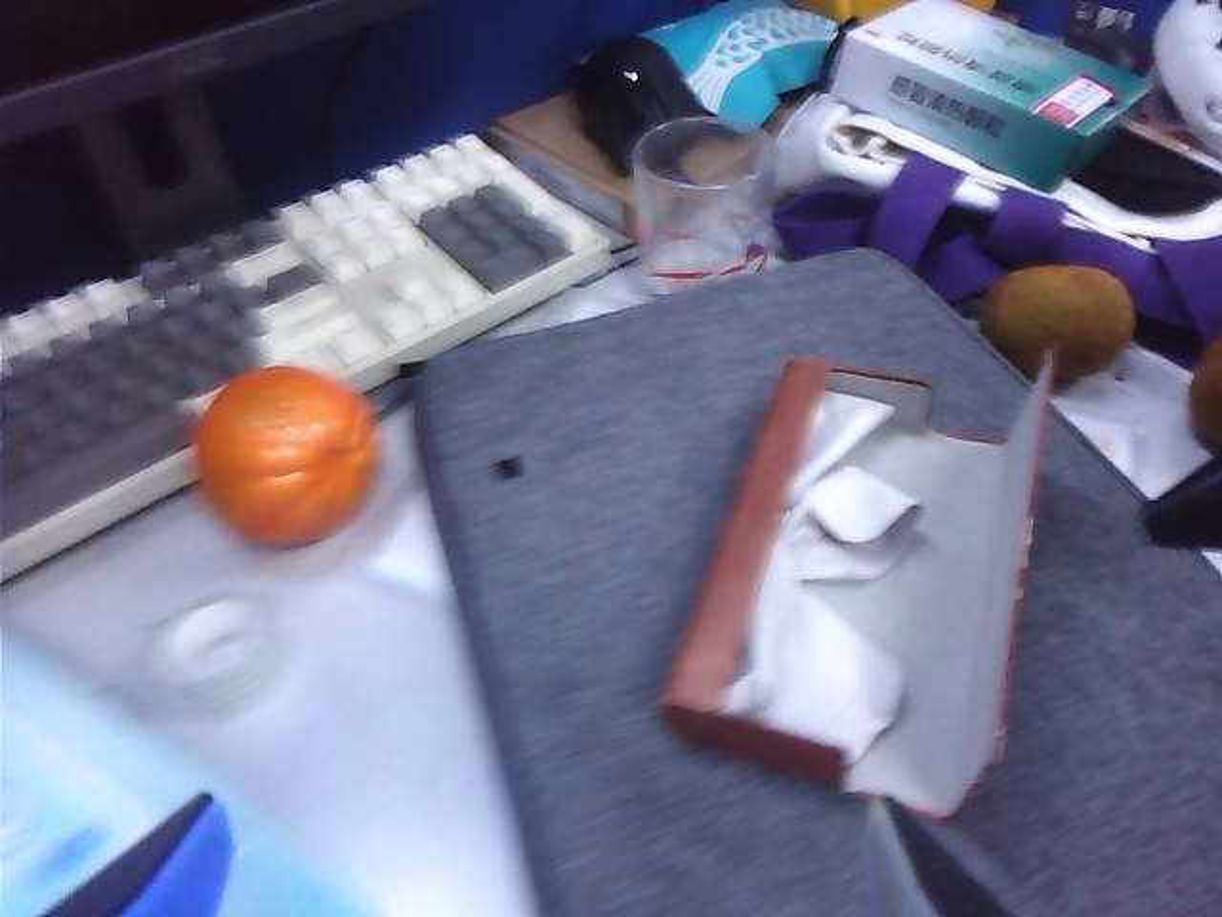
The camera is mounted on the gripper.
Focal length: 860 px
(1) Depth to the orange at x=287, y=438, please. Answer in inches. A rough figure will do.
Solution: around 14 in
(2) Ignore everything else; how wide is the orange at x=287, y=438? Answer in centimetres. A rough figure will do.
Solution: around 7 cm
